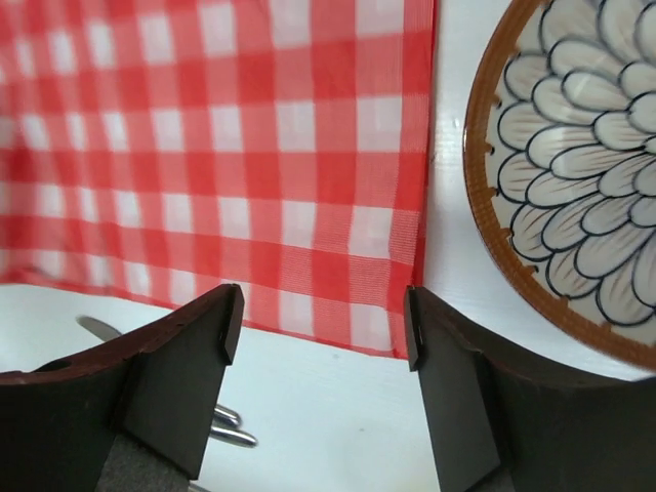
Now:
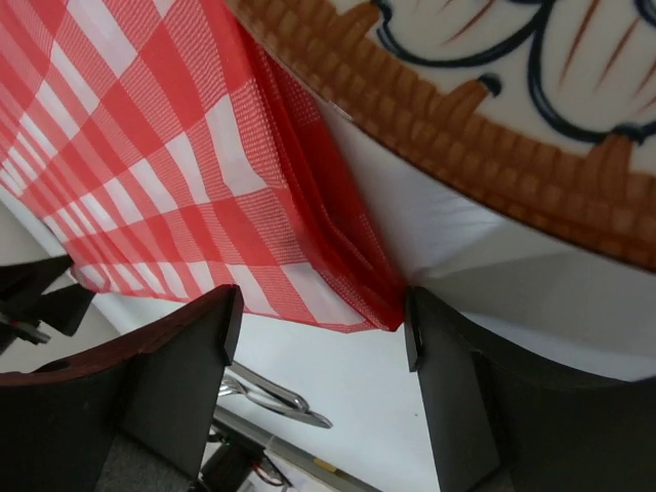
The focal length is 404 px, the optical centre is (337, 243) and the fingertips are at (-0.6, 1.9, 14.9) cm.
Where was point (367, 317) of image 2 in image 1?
[396, 350]
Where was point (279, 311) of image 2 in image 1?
[317, 332]
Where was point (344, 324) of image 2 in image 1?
[376, 349]
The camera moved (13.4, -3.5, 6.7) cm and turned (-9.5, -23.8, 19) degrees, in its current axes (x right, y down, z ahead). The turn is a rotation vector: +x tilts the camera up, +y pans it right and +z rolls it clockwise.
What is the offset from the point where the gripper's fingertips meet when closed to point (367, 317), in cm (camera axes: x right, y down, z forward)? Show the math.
In image 1: (396, 350)
Lens distortion: small
With the camera's turn undone = (396, 350) rotated by (9.5, 23.8, -19) degrees = (611, 234)
Parallax in x = 611 − 367 = 244 px
Pixels from centre = 611 − 337 = 274 px
Depth = (focal length × move right − pixels from centre × move ahead) ÷ parallax = (404 × 13.4 − 274 × 6.7) ÷ 244 = (5413.6 − 1835.8) ÷ 244 = 3577.8 ÷ 244 = 14.7 cm
Right of the camera = (x − centre x) × depth ÷ focal length = (367 − 337) × 14.7 ÷ 404 = 1.1 cm
Down from the camera = (y − centre y) × depth ÷ focal length = (317 − 243) × 14.7 ÷ 404 = 2.7 cm
From the fingertips = (right, down, depth) − fingertips = (1.1, 2.7, 14.7) − (-0.6, 1.9, 14.9) = (1.7, 0.8, -0.2) cm
Between the fingers? yes
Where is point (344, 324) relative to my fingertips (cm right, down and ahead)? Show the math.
In image 1: (376, 349)
Lens distortion: small
With the camera's turn undone = (376, 349) rotated by (9.5, 23.8, -19) degrees = (584, 240)
Parallax in x = 584 − 344 = 240 px
Pixels from centre = 584 − 337 = 247 px
Depth = (focal length × move right − pixels from centre × move ahead) ÷ parallax = (404 × 13.4 − 247 × 6.7) ÷ 240 = (5413.6 − 1654.9) ÷ 240 = 3758.7 ÷ 240 = 15.7 cm
Right of the camera = (x − centre x) × depth ÷ focal length = (344 − 337) × 15.7 ÷ 404 = 0.3 cm
Down from the camera = (y − centre y) × depth ÷ focal length = (324 − 243) × 15.7 ÷ 404 = 3.1 cm
From the fingertips = (right, down, depth) − fingertips = (0.3, 3.1, 15.7) − (-0.6, 1.9, 14.9) = (0.9, 1.2, 0.8) cm
Between the fingers? maybe
